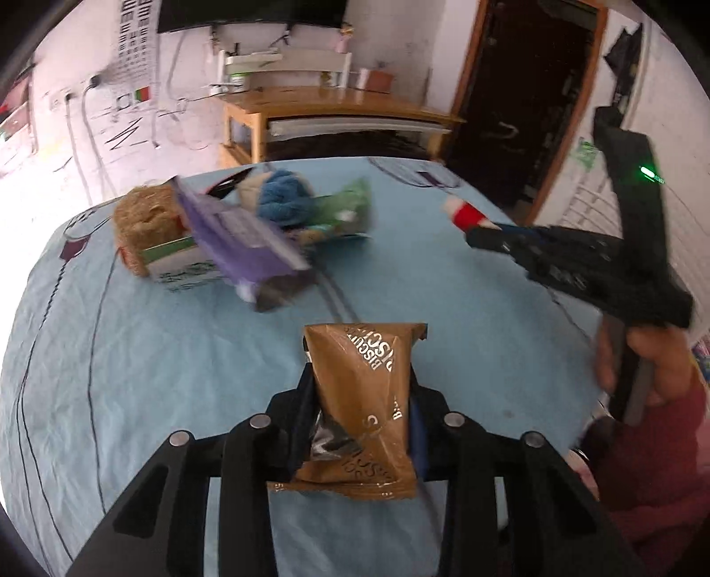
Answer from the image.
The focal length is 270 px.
> If I'm looking through this camera, how far away is the brown biscuit wrapper at (x=360, y=391), in cm?
about 9.7 cm
> Give me the range from the camera to the light blue tablecloth at (x=133, y=355). (in cm)
about 11.5 cm
> Distance of pixel (x=392, y=189) from the lens, in cm?
about 28.2 cm
> how far away is the white-green carton at (x=178, y=262) from pixel (x=457, y=138)
(in cm)
about 212.2 cm
> Estimate how far from the lens the white-green carton at (x=178, y=262) is. (in cm)
about 12.2 cm
> Is distance camera to the spool at (x=464, y=213) smaller than 28 cm? (yes/no)
yes
> How much farther than pixel (x=337, y=482) is the wooden desk at (x=337, y=107) from the camera, in cm?
about 69.8 cm
